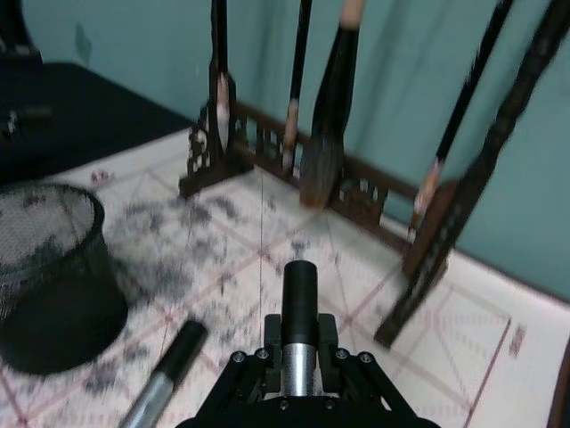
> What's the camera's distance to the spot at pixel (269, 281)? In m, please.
0.303 m.
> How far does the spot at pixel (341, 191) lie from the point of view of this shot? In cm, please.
I'd estimate 29.2 cm.
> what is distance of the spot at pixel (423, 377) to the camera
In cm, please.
Maybe 24.6 cm.
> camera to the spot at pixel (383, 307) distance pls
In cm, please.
29.1 cm from the camera.
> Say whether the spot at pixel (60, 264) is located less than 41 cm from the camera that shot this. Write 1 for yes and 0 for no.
1
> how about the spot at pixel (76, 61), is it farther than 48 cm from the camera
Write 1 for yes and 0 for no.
1
